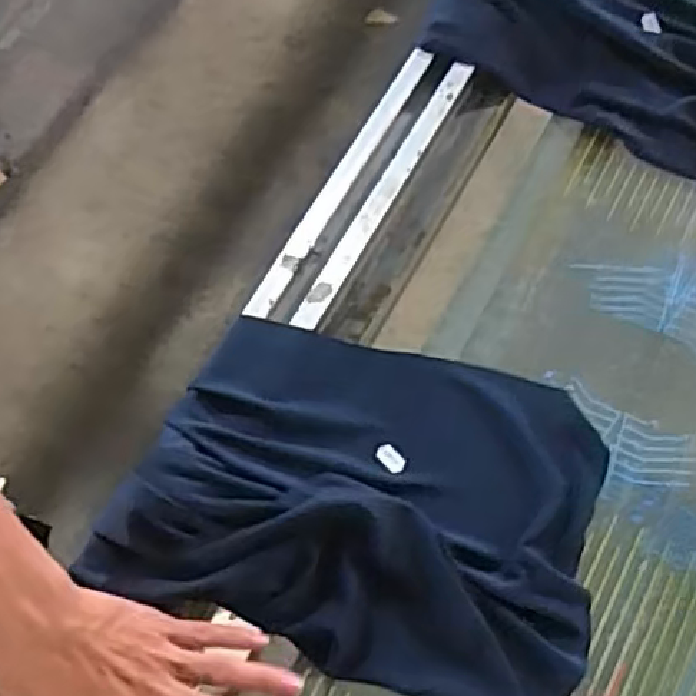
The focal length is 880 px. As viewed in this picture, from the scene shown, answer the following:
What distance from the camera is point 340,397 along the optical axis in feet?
2.07

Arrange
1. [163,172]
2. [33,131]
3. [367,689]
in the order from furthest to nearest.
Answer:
1. [33,131]
2. [163,172]
3. [367,689]

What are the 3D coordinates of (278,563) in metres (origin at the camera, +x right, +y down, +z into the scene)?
(-0.045, 0.141, 0.572)

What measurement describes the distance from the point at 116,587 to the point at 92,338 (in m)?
1.04

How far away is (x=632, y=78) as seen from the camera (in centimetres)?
73.0

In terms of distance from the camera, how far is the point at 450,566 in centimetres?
57.8

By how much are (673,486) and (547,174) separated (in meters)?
0.28

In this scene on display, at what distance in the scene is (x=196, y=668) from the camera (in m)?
0.53

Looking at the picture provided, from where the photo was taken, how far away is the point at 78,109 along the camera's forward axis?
1756 mm

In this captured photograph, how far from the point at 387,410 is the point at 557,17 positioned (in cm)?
37.2

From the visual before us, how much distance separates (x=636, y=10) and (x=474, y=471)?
436 millimetres

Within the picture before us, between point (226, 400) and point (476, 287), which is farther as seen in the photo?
point (476, 287)

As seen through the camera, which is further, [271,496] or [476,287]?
[476,287]

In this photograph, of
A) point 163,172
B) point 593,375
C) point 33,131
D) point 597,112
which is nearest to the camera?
point 593,375

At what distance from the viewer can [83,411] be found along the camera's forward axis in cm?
148.0

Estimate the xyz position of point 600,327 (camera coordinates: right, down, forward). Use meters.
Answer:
(0.195, -0.016, 0.663)

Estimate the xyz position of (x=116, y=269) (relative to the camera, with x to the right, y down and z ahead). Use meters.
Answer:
(-0.403, -0.135, 1.577)

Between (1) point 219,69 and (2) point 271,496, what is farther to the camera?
(1) point 219,69

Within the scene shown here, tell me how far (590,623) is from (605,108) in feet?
1.37

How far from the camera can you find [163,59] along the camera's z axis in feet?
5.95

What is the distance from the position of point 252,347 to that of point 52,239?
1087 mm

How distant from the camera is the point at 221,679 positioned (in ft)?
1.74

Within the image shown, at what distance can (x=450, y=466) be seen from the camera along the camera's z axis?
2.019 feet
